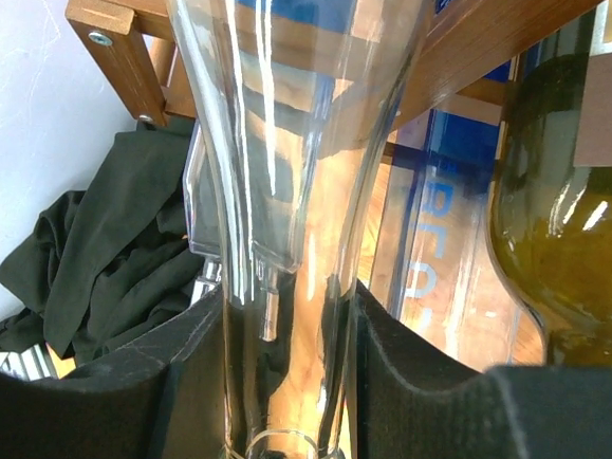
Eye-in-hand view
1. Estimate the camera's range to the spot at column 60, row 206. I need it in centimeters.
Depth: 49.2cm.
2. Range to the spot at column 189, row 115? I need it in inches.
9.4in, roughly.
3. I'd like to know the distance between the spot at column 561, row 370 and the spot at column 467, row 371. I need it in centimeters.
I'd say 4.4cm.
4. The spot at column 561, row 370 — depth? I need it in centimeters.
Roughly 3.4cm from the viewpoint.
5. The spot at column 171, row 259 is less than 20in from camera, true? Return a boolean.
True
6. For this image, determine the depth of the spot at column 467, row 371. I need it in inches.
Close to 2.9in.
